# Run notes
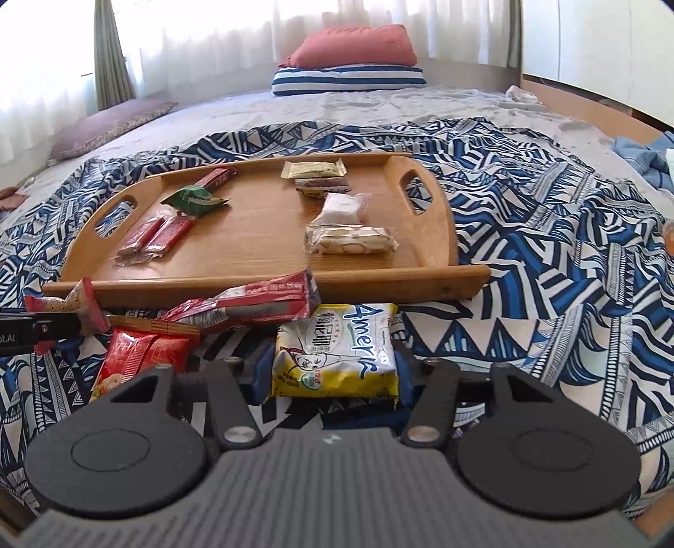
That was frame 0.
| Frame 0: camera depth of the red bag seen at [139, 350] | 5.6 inches. |
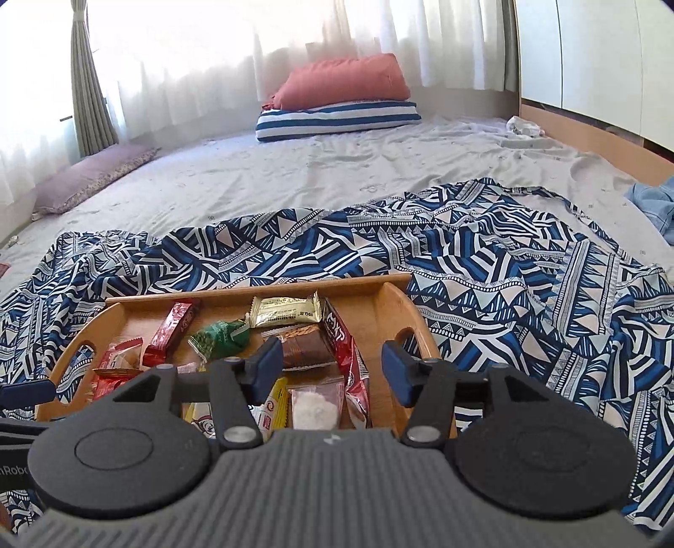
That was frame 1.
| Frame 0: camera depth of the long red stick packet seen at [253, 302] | 6.7 inches. |
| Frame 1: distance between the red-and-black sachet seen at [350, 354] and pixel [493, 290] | 7.2 inches. |
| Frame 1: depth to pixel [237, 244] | 17.4 inches. |
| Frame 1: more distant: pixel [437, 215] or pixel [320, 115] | Pixel [320, 115]. |
